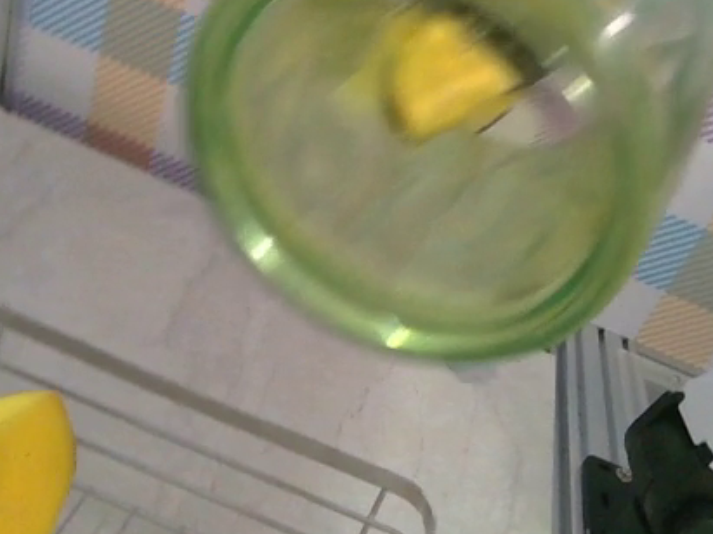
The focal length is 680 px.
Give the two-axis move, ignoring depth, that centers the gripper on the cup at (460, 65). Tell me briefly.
The offset is 5 mm to the right and 50 mm up.
